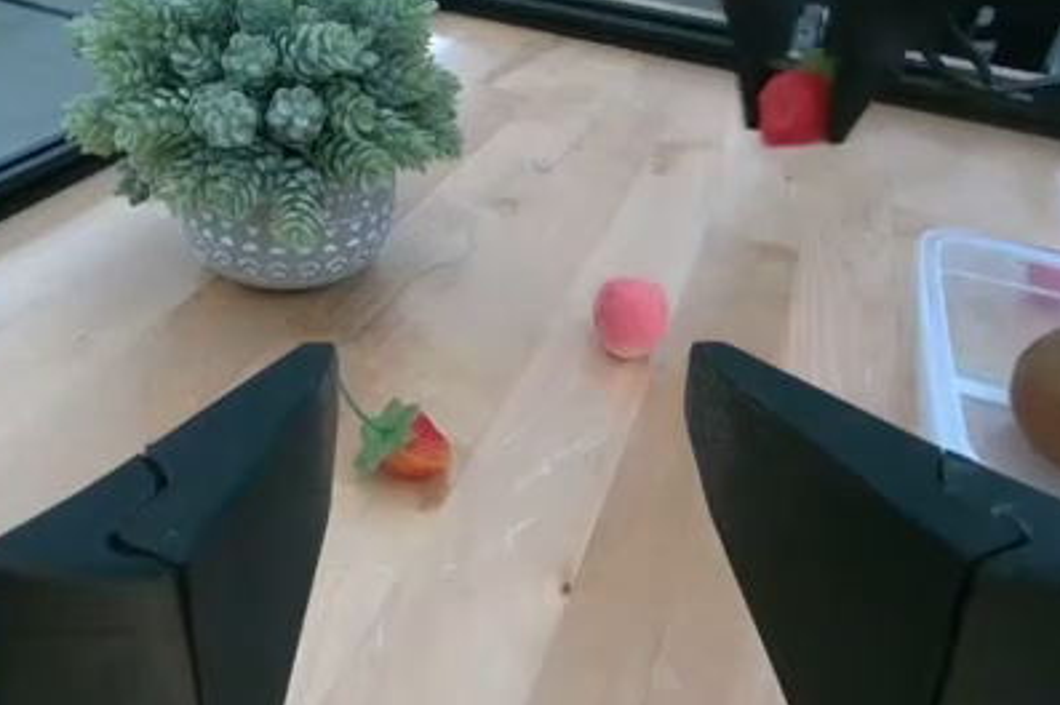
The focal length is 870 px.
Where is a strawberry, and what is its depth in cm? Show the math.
Position in the image: (409, 452)
Edge pixels: (387, 474), (401, 400)
Span in pixels = √((401 − 387)² + (474 − 400)²) = 75 px
Physical span ≈ 2.4 cm
Distance from the camera = focal length × physical span / span in pixels = 870 × 2.4 / 75 = 27.8 cm
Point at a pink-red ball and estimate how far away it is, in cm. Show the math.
Position in the image: (634, 311)
Edge pixels: (631, 279), (631, 356)
Span in pixels = 356 − 279 = 77 px
Physical span ≈ 3.1 cm
Distance from the camera = focal length × physical span / span in pixels = 870 × 3.1 / 77 = 35.0 cm
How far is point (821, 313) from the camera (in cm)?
38.9
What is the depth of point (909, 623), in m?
0.064
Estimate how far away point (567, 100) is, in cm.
60.1
